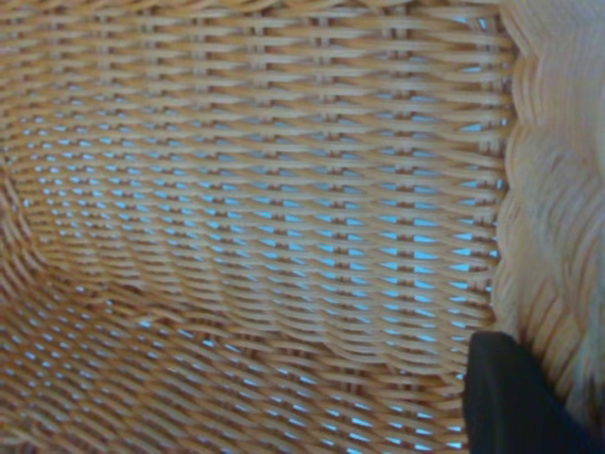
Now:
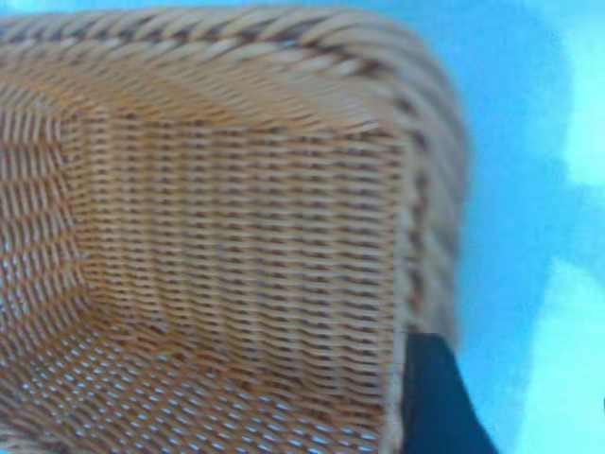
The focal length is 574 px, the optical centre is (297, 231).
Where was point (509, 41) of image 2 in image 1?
out of view
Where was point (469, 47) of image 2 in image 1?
out of view
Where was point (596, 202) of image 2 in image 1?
out of view
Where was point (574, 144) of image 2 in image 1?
out of view
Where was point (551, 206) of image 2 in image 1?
out of view
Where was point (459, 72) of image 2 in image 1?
out of view
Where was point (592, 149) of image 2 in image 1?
out of view
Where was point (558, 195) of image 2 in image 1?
out of view
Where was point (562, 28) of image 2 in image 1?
out of view
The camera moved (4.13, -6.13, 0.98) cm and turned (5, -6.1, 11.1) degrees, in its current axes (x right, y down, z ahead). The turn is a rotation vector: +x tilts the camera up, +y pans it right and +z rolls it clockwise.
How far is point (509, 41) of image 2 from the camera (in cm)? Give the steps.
Match in image 1: out of view, so can't triangulate
Depth ≈ 19.6 cm
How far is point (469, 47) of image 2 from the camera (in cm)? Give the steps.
Match in image 1: out of view, so can't triangulate
Depth ≈ 20.4 cm
